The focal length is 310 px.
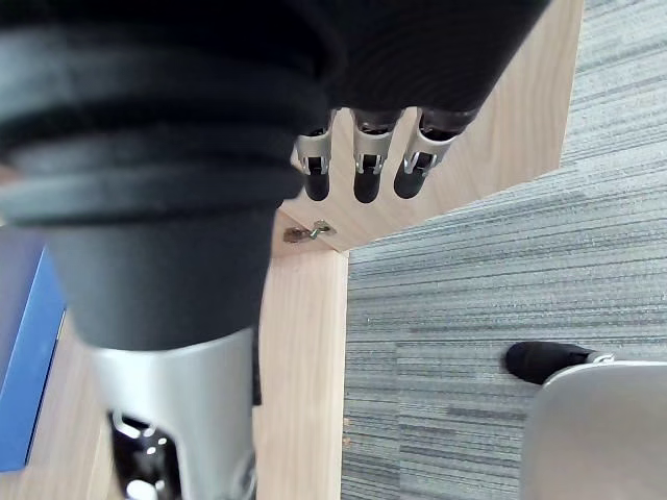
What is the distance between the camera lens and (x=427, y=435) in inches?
21.99

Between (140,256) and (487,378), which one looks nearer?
(140,256)

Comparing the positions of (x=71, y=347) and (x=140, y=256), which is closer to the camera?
(x=140, y=256)

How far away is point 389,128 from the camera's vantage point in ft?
0.395

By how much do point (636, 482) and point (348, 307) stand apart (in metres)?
0.590

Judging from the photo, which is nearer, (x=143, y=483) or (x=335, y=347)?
(x=143, y=483)

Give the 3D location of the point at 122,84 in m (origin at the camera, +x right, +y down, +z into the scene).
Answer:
(-0.027, -0.024, 0.042)

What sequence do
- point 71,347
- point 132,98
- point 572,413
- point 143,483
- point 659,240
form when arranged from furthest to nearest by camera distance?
point 659,240 → point 71,347 → point 572,413 → point 143,483 → point 132,98

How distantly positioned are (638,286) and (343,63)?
2.115 ft

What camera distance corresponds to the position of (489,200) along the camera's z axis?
637 millimetres

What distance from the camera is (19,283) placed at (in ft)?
1.114

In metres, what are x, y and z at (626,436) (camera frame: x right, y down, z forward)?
(0.145, 0.084, 0.145)

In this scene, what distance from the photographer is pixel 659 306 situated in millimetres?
459

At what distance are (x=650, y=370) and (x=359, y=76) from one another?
0.213 metres

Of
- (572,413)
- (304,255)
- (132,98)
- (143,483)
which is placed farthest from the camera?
(304,255)

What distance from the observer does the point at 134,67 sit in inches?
1.63

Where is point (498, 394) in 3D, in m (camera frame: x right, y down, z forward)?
(0.295, 0.225, 0.528)

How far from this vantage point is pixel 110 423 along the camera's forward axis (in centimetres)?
6.4

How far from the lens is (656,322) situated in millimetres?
455

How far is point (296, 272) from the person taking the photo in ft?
2.454

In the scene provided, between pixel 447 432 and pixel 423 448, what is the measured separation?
0.171 feet

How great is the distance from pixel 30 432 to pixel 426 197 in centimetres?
63.1

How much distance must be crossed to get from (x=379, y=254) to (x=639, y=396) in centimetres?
57.6
